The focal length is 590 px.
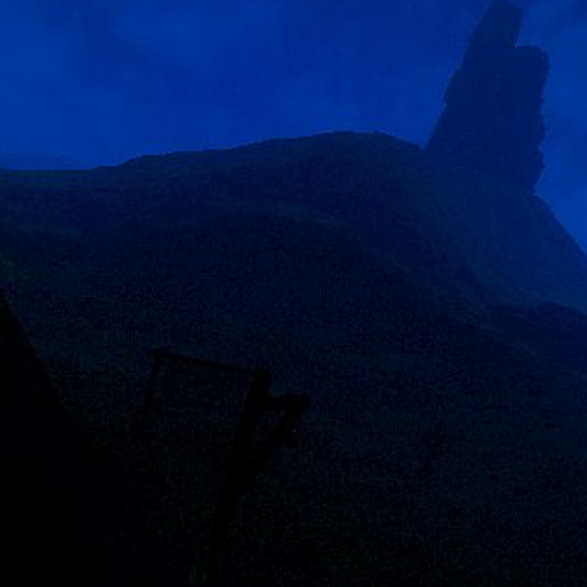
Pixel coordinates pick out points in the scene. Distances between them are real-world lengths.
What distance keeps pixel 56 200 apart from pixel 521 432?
3988 centimetres

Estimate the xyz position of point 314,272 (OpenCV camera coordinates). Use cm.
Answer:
(123, -141, 3951)

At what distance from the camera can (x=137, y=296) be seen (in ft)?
109

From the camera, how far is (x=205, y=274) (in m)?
37.0

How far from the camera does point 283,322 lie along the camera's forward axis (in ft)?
121

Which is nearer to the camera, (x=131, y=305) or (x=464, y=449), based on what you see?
(x=464, y=449)

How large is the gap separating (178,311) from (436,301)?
1699 cm

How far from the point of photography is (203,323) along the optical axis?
1274 inches

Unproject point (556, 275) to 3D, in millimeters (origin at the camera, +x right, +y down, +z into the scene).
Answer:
(33566, -2225, 82443)

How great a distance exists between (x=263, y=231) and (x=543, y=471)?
23.4m

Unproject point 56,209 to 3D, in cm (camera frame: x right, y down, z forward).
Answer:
(-1994, -712, 4757)

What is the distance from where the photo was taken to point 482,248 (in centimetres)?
7078

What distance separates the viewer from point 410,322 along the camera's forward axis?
36.2 m

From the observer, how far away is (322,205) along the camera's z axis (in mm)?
51344

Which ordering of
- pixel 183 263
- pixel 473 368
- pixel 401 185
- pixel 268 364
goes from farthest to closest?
1. pixel 401 185
2. pixel 183 263
3. pixel 473 368
4. pixel 268 364

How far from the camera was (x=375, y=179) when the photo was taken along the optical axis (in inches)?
2192

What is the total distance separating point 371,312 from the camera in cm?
3692

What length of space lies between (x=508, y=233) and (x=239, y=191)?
147 feet

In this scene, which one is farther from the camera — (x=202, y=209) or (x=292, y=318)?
(x=202, y=209)

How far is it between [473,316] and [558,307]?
16754 mm

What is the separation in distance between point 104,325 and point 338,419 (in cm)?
1277

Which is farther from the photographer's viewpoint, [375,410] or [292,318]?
[292,318]

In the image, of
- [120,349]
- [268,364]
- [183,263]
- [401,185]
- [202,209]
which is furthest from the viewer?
[401,185]
